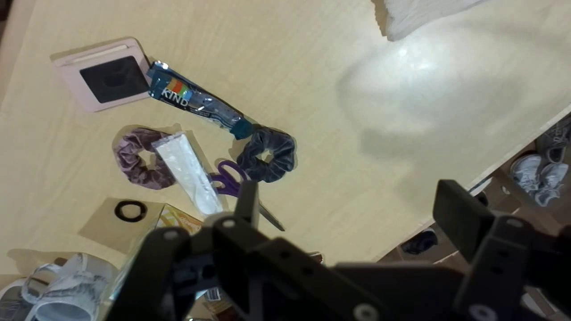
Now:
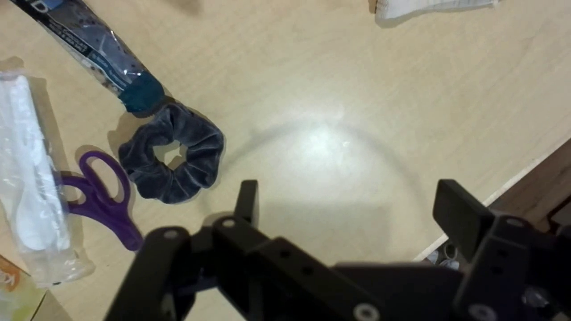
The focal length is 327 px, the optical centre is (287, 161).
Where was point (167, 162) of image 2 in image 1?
[263, 159]
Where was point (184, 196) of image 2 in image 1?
[277, 177]
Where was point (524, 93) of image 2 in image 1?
[548, 53]
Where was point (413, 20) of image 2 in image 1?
[421, 30]
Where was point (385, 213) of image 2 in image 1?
[422, 166]
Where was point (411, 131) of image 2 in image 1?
[435, 107]
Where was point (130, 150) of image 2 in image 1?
[243, 160]
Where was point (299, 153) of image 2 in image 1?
[347, 139]
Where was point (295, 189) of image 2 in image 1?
[349, 161]
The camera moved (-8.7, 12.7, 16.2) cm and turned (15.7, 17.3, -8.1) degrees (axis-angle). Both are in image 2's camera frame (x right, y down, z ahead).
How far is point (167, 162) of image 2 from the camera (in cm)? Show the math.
In image 1: (263, 159)
Lens distortion: small
Without the rotation = (263, 159) rotated by (-15.7, -17.3, 8.1) degrees = (149, 243)
Disparity in y = 243 − 162 = 81 px
Pixels from centre = 243 − 161 = 82 px
Depth = (focal length × move down − pixels from centre × move ahead) / disparity = (327 × 12.7 − 82 × 16.2) / 81 = (4152.9 − 1328.4) / 81 = 2824.5 / 81 = 34.9 cm
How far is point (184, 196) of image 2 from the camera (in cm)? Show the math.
In image 1: (277, 177)
Lens distortion: small
Without the rotation = (277, 177) rotated by (-15.7, -17.3, 8.1) degrees = (161, 265)
Disparity in y = 265 − 196 = 69 px
Pixels from centre = 265 − 161 = 104 px
Depth = (focal length × move down − pixels from centre × move ahead) / disparity = (327 × 12.7 − 104 × 16.2) / 69 = (4152.9 − 1684.8) / 69 = 2468.1 / 69 = 35.8 cm
